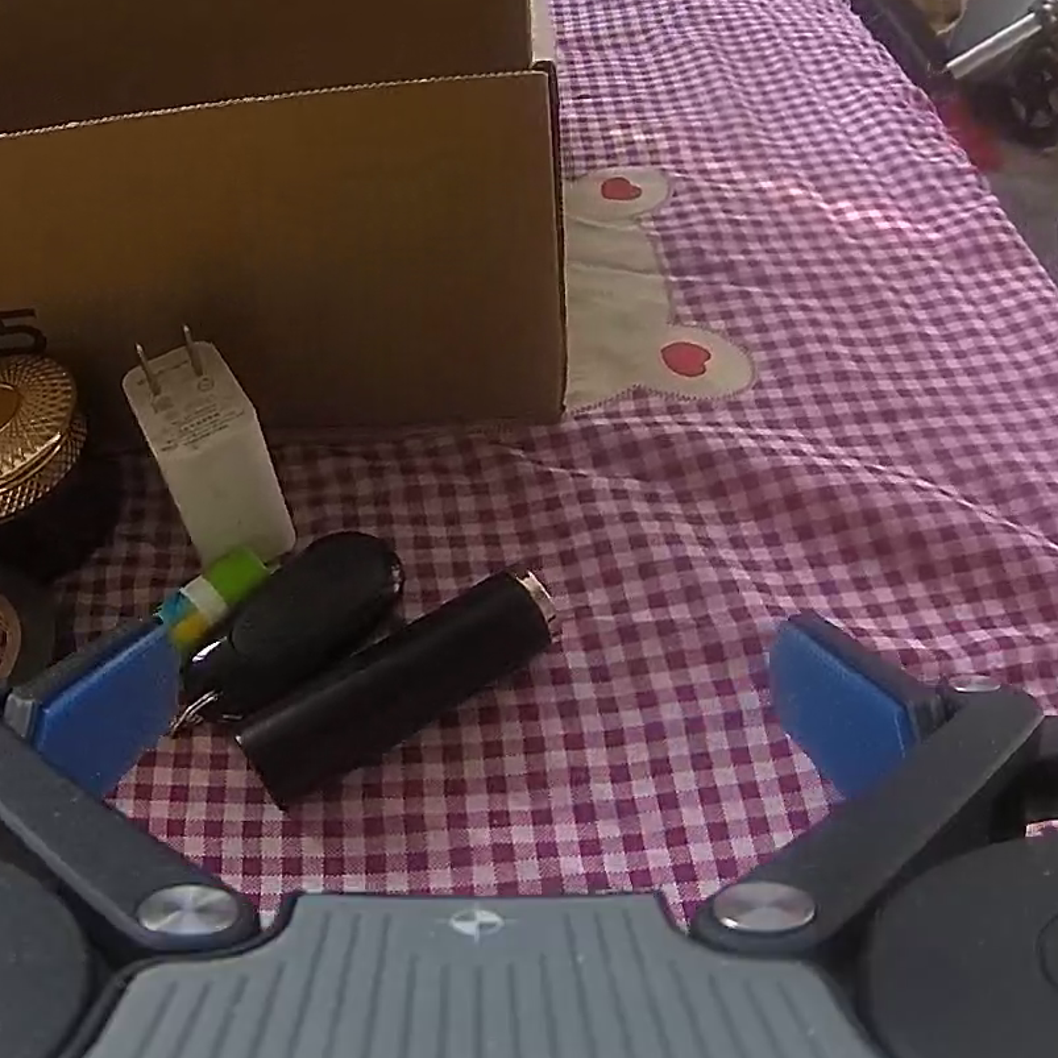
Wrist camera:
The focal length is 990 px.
Query: Tell me if the charger at x=195, y=417 would slide into a 1 cm opening without touching the sides.
Result: No
Query: Tell me how long the charger at x=195, y=417 is, end to end. In centimetres, please. Reply in plain English.
Result: My estimate is 5.7 cm.
Query: Need depth of the charger at x=195, y=417 from the camera. In centimetres, please. Reply in plain English.
Result: It's about 22.8 cm away.
Query: From where this photo was taken, how far away is the box at x=276, y=132 in centimetres? Reply in plain English.
Result: 21.7 cm.
Query: What's the 3D distance the charger at x=195, y=417 to the box at x=276, y=132 in centimetres? Reply in plain English.
Result: roughly 6.9 cm
